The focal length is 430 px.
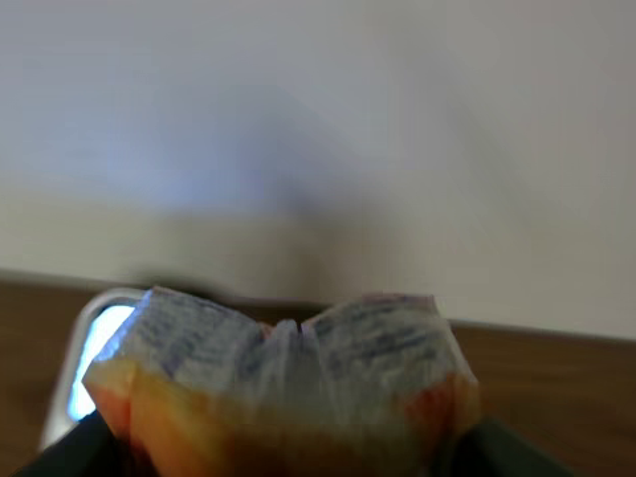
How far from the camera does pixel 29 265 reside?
34.7 centimetres

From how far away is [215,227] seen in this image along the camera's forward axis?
0.318 m

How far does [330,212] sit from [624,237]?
0.218 meters

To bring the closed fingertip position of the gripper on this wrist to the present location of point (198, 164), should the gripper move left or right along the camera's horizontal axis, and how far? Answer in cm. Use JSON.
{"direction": "left", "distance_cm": 6.6}

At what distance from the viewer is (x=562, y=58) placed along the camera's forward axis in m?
0.221

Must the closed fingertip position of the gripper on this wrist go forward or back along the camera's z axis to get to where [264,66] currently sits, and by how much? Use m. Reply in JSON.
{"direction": "forward", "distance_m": 0.122}

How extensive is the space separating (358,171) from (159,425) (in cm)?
23.1

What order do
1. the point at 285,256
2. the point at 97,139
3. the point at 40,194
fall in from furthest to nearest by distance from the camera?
the point at 285,256
the point at 40,194
the point at 97,139

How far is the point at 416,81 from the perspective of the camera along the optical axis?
228mm

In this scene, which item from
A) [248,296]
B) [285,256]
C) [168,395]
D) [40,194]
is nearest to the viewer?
[168,395]

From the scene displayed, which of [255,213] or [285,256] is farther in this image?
[285,256]

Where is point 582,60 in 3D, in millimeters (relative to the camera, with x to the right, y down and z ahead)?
(128, -87, 222)

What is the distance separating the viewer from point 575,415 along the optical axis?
42.6 cm

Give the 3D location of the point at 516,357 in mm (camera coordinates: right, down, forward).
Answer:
(194, 117, 446)

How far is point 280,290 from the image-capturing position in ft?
1.295

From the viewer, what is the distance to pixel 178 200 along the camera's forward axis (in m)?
0.293

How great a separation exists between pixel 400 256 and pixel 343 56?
182 millimetres

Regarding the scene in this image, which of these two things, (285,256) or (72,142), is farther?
(285,256)

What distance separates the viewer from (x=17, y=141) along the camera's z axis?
24.6 centimetres

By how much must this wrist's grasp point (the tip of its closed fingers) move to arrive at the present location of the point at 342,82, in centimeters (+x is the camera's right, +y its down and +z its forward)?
(2.3, -11.6, 13.2)

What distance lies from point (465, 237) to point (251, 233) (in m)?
0.162

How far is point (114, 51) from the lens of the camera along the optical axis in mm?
205

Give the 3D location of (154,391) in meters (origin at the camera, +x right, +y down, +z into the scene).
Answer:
(-0.025, 0.023, 0.064)

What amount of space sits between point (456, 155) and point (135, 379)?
0.244m

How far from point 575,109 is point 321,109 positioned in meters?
0.137

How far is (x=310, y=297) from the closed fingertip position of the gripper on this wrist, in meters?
0.310

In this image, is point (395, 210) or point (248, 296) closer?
point (395, 210)
